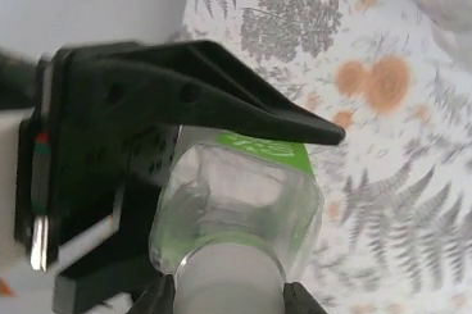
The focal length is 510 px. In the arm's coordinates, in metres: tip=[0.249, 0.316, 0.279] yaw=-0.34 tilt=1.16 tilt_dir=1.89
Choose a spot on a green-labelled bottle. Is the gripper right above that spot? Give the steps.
Green-labelled bottle: at (250, 194)
Spot straight below the gripper: (232, 288)
Error right in the image ≈ -0.019 m, ignoring height (the point only appears right of the landing spot because of the viewpoint)
Error up in the image ≈ 0.028 m
Image right, in the arm's axes = (cos(yaw), sin(yaw)) = (cos(-0.34), sin(-0.34)) = (0.943, -0.333)
Image up, in the arm's axes = (-sin(yaw), cos(yaw)) = (0.333, 0.943)
Move = error right × image right + error up × image up = -0.019 × (0.943, -0.333) + 0.028 × (0.333, 0.943) = (-0.009, 0.033) m
New position = tip + move = (0.249, 0.316) + (-0.009, 0.033) = (0.240, 0.349) m
Length of the move = √((-0.009)² + 0.033²) = 0.034 m
Lined up (within 0.02 m)? 0.034 ≥ 0.02, so no
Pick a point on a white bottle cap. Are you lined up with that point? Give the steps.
White bottle cap: at (228, 309)
Spot straight below the gripper: (232, 288)
Error right in the image ≈ 0.008 m
Error up in the image ≈ -0.004 m
Image right, in the arm's axes = (cos(yaw), sin(yaw)) = (cos(-0.34), sin(-0.34)) = (0.943, -0.333)
Image up, in the arm's axes = (-sin(yaw), cos(yaw)) = (0.333, 0.943)
Move = error right × image right + error up × image up = 0.008 × (0.943, -0.333) + (-0.004) × (0.333, 0.943) = (0.006, -0.006) m
New position = tip + move = (0.249, 0.316) + (0.006, -0.006) = (0.255, 0.310) m
Length of the move = √(0.006² + (-0.006)²) = 0.008 m
Lined up (within 0.02 m)? 0.008 < 0.02, so yes
